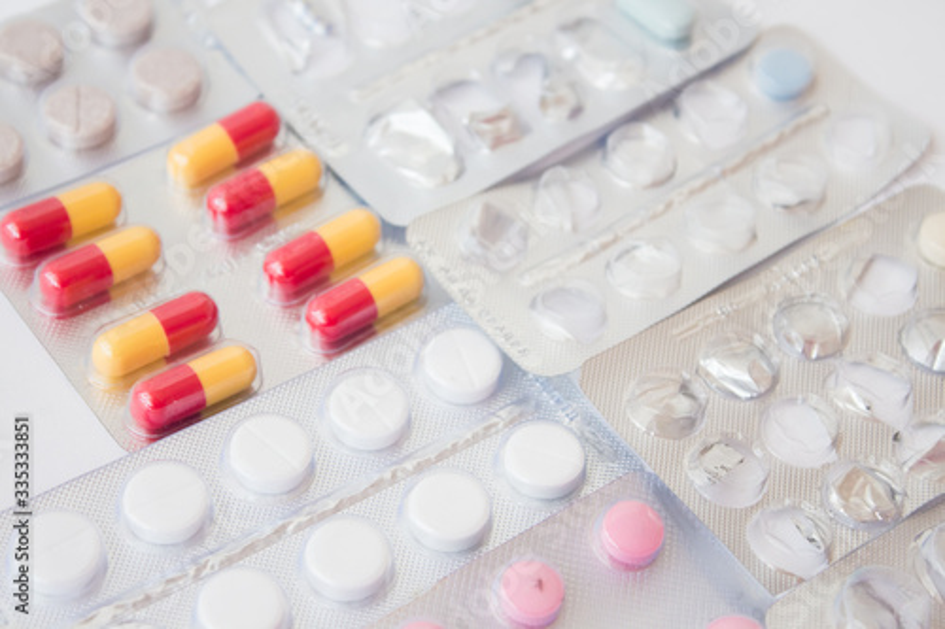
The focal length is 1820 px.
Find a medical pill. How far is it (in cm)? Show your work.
Pixel: (191, 388)
Edges: (133, 416), (254, 357)
Apparent span = √((254 - 133)² + (416 - 357)²) = 135 px
Actual span ≈ 1.8 cm
Distance from the camera = focal length × actual span / apparent span = 1820 × 1.8 / 135 = 24.3 cm
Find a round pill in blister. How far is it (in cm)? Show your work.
Pixel: (242, 601)
Edges: (197, 601), (288, 603)
Apparent span = √((288 - 197)² + (603 - 601)²) = 91 px
Actual span ≈ 1.1 cm
Distance from the camera = focal length × actual span / apparent span = 1820 × 1.1 / 91 = 22.0 cm
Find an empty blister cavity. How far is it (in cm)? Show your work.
Pixel: (414, 146)
Edges: (377, 118), (458, 176)
Apparent span = √((458 - 377)² + (176 - 118)²) = 100 px
Actual span ≈ 1.5 cm
Distance from the camera = focal length × actual span / apparent span = 1820 × 1.5 / 100 = 27.3 cm
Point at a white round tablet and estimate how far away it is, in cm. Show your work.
Pixel: (346, 560)
Edges: (303, 556), (392, 561)
Apparent span = √((392 - 303)² + (561 - 556)²) = 89 px
Actual span ≈ 1.1 cm
Distance from the camera = focal length × actual span / apparent span = 1820 × 1.1 / 89 = 22.5 cm
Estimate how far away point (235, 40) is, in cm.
28.1
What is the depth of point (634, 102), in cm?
27.7
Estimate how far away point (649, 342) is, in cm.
25.2
